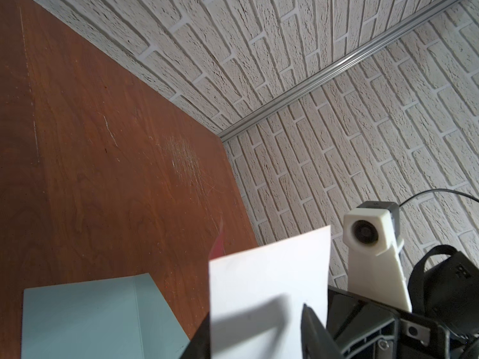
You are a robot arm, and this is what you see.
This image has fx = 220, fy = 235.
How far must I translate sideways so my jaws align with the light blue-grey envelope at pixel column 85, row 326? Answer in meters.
Left 0.178 meters.
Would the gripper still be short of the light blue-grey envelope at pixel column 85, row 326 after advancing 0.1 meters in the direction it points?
No.
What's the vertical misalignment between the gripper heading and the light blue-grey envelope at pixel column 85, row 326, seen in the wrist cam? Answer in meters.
Down 0.125 meters.
